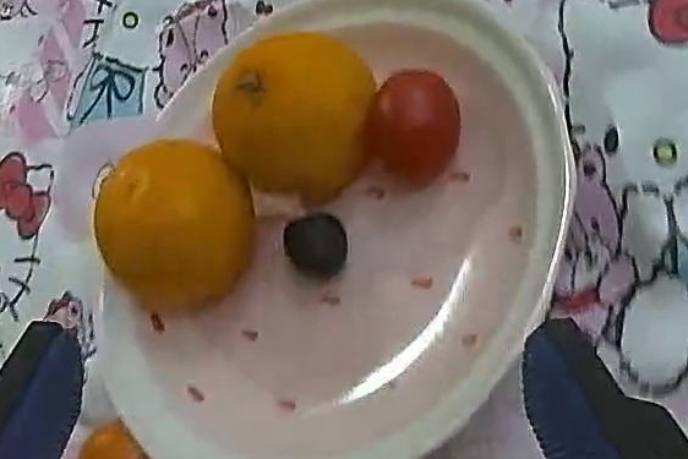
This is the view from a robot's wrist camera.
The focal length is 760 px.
Check this for me: is the cherry tomato at <414, 126> wider than 7 cm? Return a boolean.
false
Should the dark grape go down or up in the frame in order to reach the cherry tomato at <414, 126>?
up
